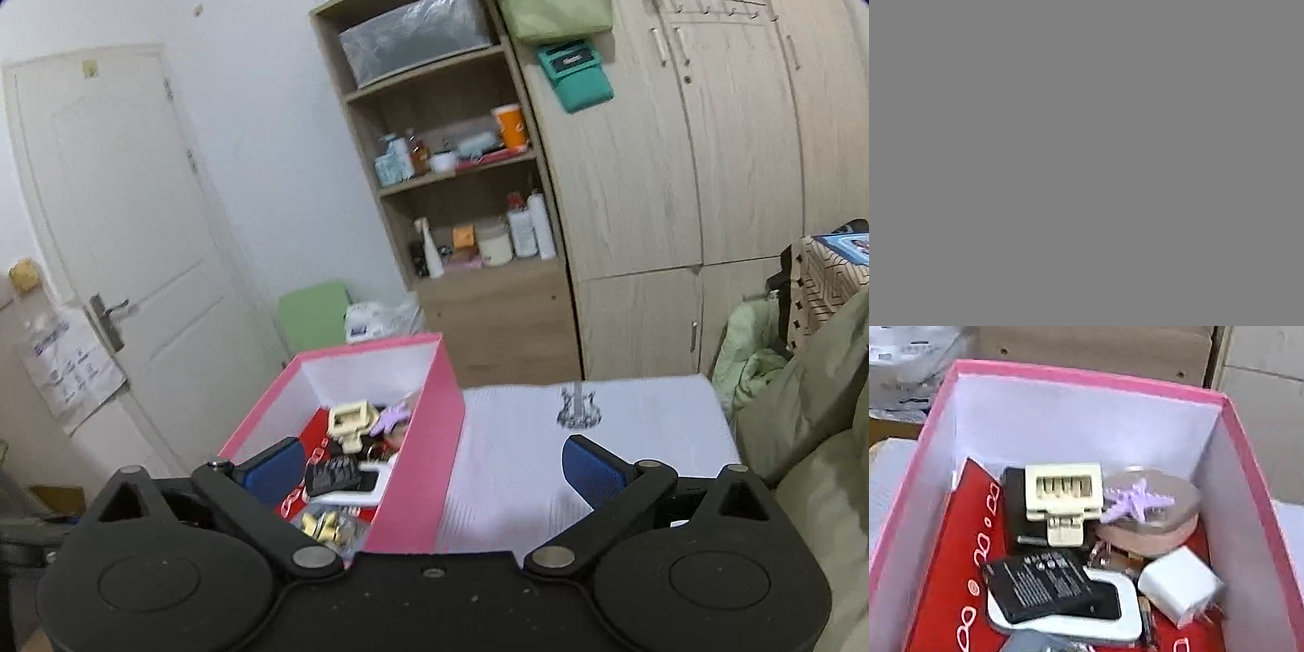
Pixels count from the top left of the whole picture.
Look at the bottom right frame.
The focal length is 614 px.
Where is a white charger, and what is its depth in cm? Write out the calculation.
Position in the image: (1179, 586)
Endpoints: (1155, 560), (1206, 610)
Apparent span = sqrt((1206 - 1155)^2 + (610 - 560)^2) = 71 px
True span ≈ 4.7 cm
Depth = focal length * true span / apparent span = 614 * 4.7 / 71 = 40.6 cm
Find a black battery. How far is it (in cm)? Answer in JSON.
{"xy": [1049, 586], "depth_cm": 38.1}
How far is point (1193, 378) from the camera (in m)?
1.127
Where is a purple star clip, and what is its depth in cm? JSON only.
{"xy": [1138, 501], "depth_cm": 41.9}
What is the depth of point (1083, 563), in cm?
41.5
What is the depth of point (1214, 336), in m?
1.087
